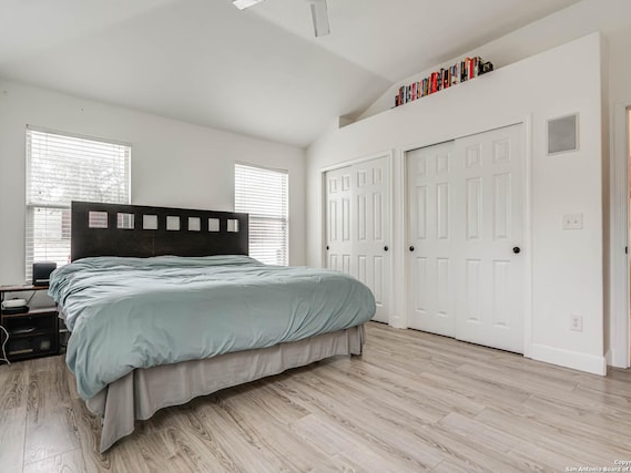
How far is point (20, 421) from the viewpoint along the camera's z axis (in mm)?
1803

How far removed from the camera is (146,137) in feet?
12.6

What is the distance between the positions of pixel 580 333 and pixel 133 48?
4458mm

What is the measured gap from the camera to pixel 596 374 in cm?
257

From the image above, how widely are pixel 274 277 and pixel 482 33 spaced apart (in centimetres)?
314

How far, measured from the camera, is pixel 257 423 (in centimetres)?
184

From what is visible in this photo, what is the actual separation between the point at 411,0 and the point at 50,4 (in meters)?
2.83

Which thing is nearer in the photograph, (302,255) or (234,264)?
(234,264)

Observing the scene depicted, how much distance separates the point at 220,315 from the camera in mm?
1936

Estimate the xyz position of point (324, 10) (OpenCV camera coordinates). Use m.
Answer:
(0.06, -1.66, 2.44)

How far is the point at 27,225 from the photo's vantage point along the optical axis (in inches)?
123

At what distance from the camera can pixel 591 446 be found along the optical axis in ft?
5.40

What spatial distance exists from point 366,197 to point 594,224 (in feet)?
7.68

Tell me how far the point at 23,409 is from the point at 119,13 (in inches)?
114

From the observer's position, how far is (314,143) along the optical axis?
5.18 m

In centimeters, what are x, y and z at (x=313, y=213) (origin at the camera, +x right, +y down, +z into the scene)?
(-4, -36, 519)

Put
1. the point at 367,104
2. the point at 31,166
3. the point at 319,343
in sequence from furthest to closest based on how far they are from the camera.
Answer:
1. the point at 367,104
2. the point at 31,166
3. the point at 319,343

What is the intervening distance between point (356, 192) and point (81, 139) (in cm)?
324

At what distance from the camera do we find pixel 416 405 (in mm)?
2052

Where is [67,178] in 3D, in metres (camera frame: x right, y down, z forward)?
(-2.56, -0.59, 3.35)

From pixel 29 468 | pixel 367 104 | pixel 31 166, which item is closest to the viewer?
pixel 29 468

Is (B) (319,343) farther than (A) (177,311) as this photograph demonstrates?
Yes

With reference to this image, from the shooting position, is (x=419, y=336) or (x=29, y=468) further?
(x=419, y=336)
